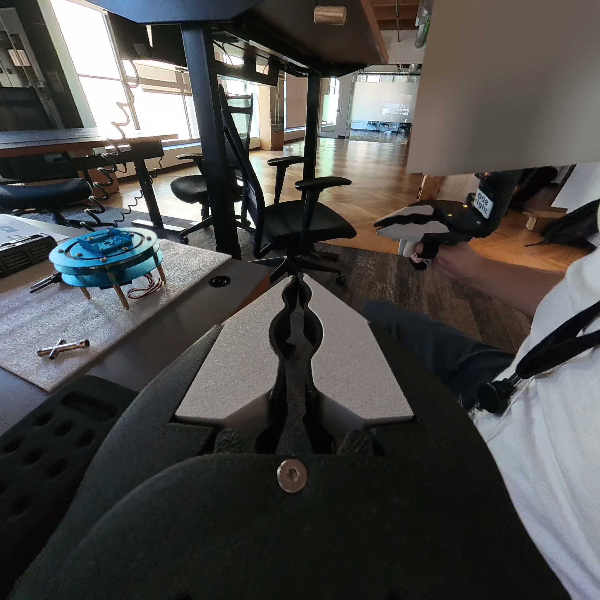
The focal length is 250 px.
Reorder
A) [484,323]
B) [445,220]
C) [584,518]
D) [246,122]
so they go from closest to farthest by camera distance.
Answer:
[584,518], [445,220], [484,323], [246,122]

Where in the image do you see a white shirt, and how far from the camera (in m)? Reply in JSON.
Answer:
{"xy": [552, 422], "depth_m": 0.209}

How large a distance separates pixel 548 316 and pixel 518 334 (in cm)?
148.5

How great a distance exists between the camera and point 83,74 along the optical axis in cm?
314.6

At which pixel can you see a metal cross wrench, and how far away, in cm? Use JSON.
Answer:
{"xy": [63, 348], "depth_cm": 27.8}

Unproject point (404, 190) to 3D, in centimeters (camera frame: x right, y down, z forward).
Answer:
(162.8, -171.1, 392.0)

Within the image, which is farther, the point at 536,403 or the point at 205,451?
the point at 536,403

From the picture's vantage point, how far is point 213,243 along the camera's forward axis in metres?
2.15

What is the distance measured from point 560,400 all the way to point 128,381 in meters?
0.40

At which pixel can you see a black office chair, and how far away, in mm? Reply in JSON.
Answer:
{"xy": [292, 214], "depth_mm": 1411}

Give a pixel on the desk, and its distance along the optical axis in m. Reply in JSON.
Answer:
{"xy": [182, 327], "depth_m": 0.322}

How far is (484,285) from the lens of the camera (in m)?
0.39

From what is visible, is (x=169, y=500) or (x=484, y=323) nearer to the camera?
(x=169, y=500)

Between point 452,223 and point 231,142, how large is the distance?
3.280 feet

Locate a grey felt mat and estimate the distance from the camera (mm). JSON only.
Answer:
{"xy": [65, 321], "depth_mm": 320}

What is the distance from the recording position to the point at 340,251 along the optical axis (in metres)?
2.12

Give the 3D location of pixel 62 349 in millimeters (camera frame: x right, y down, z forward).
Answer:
(-262, 54, 278)

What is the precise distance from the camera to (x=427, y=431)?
0.06 m

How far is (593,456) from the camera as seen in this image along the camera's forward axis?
172 millimetres

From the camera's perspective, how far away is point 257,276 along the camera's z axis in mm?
431

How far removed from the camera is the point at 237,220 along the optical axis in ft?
7.77

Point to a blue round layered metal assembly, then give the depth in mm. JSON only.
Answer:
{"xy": [105, 258], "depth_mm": 305}

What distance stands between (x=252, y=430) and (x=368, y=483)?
35 mm
